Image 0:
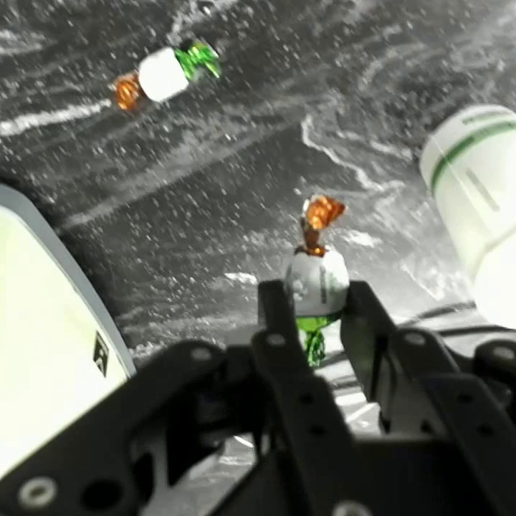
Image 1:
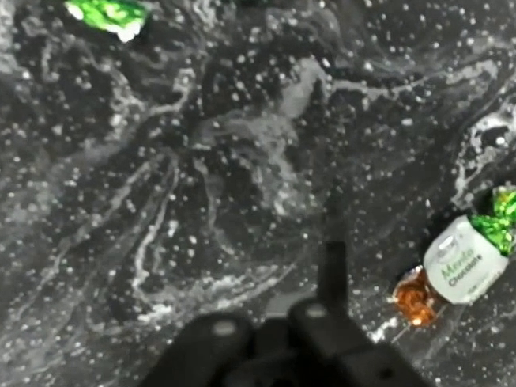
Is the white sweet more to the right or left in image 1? right
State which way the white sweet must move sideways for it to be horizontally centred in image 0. right
